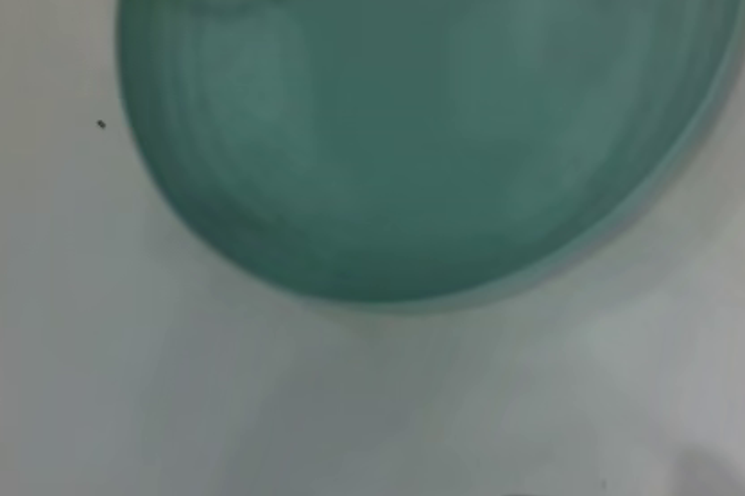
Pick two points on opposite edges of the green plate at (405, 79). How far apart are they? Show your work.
Real size ≈ 18.6 cm
Opposite edges: (122, 85), (724, 85)
Size in pixels = 724 - 122 = 602 px
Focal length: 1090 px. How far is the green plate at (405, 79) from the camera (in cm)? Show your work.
Depth = focal length * real size / size in pixels = 1090 * 18.6 / 602 = 33.7 cm
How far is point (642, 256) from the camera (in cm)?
31.4
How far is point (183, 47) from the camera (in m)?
0.368
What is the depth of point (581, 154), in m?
0.317
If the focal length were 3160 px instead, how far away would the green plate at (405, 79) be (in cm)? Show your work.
Depth = focal length * real size / size in pixels = 3160 * 18.6 / 602 = 97.6 cm
